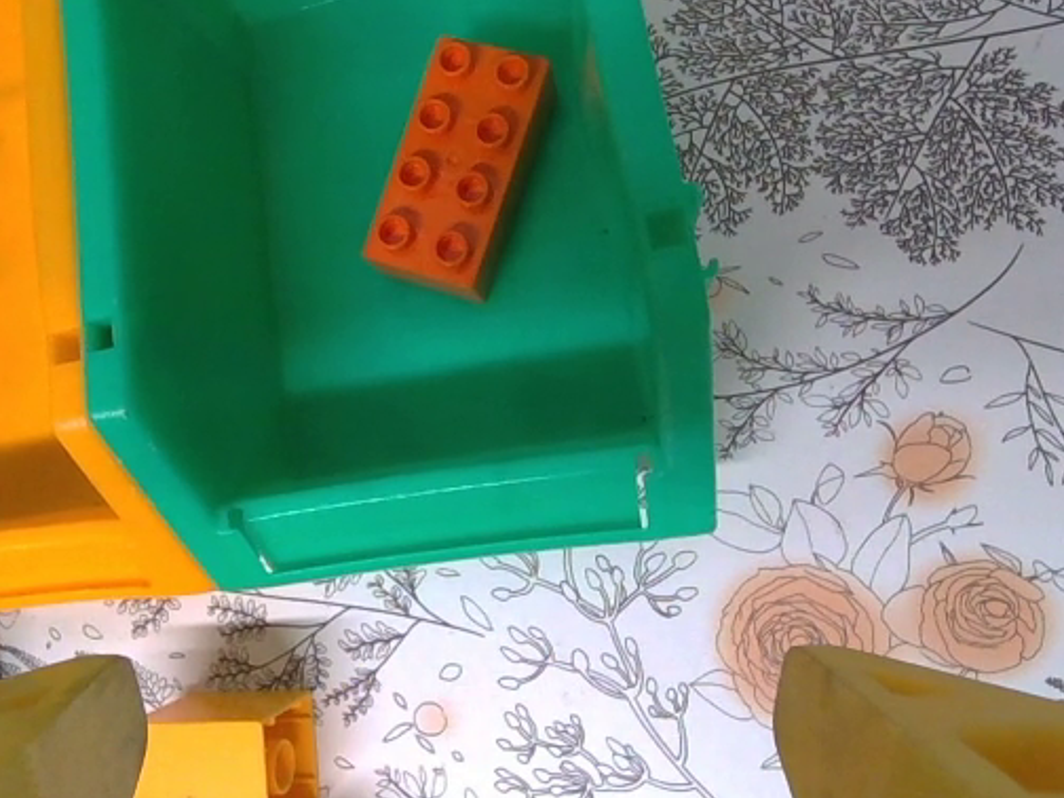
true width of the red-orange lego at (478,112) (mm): 33
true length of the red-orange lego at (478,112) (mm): 65
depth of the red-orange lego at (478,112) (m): 0.22
